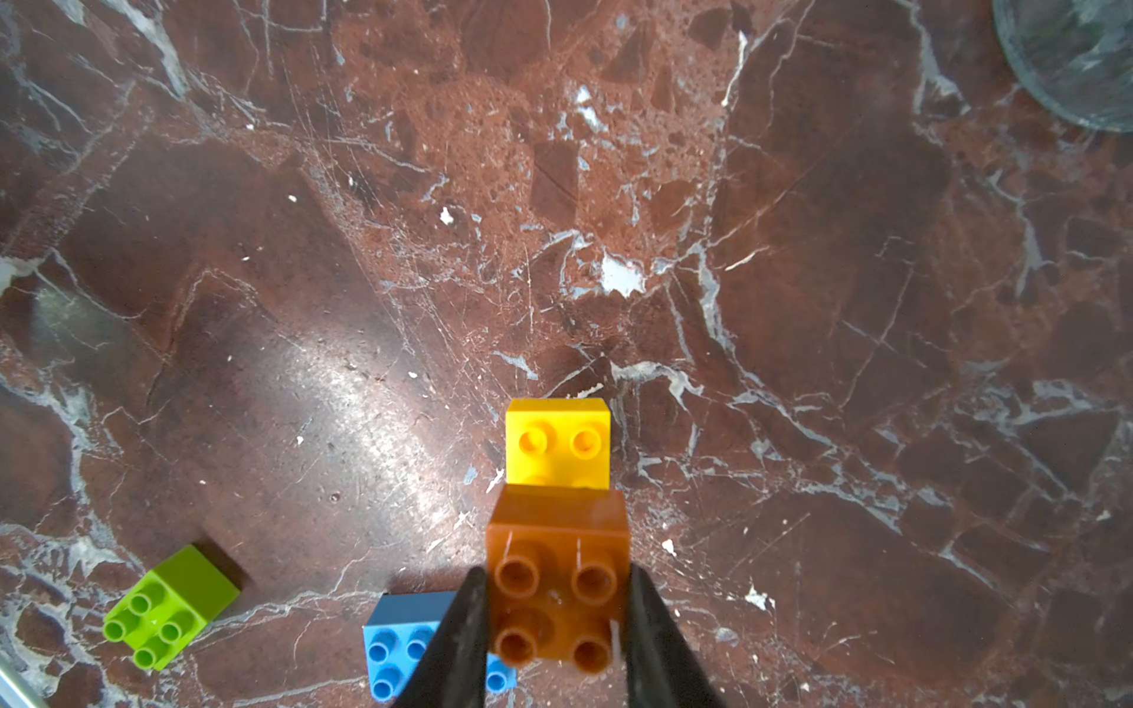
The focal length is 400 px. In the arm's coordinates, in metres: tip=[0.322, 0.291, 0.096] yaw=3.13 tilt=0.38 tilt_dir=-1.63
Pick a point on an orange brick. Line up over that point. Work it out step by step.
Orange brick: at (556, 537)
Spot straight below the gripper: (556, 583)
Gap right in the image ≈ 0.000 m
Gap up in the image ≈ 0.014 m
Image right, in the arm's axes = (cos(yaw), sin(yaw)) = (cos(3.13), sin(3.13)) = (-1.000, 0.012)
Image up, in the arm's axes = (-sin(yaw), cos(yaw)) = (-0.012, -1.000)
Move = gap right × image right + gap up × image up = 0.000 × (-1.000, 0.012) + 0.014 × (-0.012, -1.000) = (0.000, -0.014) m
Target = tip + move = (0.322, 0.291) + (0.000, -0.014) = (0.322, 0.277) m
Distance to move = √(0.000² + (-0.014)²) = 0.014 m
Lined up before moving (within 0.02 m)? 0.014 < 0.02, so yes
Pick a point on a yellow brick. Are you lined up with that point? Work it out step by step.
Yellow brick: at (556, 429)
Spot straight below the gripper: (556, 583)
Gap right in the image ≈ 0.001 m
Gap up in the image ≈ 0.027 m
Image right, in the arm's axes = (cos(yaw), sin(yaw)) = (cos(3.13), sin(3.13)) = (-1.000, 0.012)
Image up, in the arm's axes = (-sin(yaw), cos(yaw)) = (-0.012, -1.000)
Move = gap right × image right + gap up × image up = 0.001 × (-1.000, 0.012) + 0.027 × (-0.012, -1.000) = (-0.001, -0.027) m
Target = tip + move = (0.322, 0.291) + (-0.001, -0.027) = (0.321, 0.264) m
Distance to move = √((-0.001)² + (-0.027)²) = 0.027 m
Lined up (within 0.02 m)? 0.027 ≥ 0.02, so no
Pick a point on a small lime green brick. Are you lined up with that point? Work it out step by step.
Small lime green brick: at (183, 593)
Spot straight below the gripper: (556, 583)
Gap right in the image ≈ -0.156 m
Gap up in the image ≈ -0.052 m
Image right, in the arm's axes = (cos(yaw), sin(yaw)) = (cos(3.13), sin(3.13)) = (-1.000, 0.012)
Image up, in the arm's axes = (-sin(yaw), cos(yaw)) = (-0.012, -1.000)
Move = gap right × image right + gap up × image up = -0.156 × (-1.000, 0.012) + (-0.052) × (-0.012, -1.000) = (0.157, 0.050) m
Target = tip + move = (0.322, 0.291) + (0.157, 0.050) = (0.479, 0.341) m
Distance to move = √(0.157² + 0.050²) = 0.165 m
Lined up (within 0.02 m)? 0.165 ≥ 0.02, so no
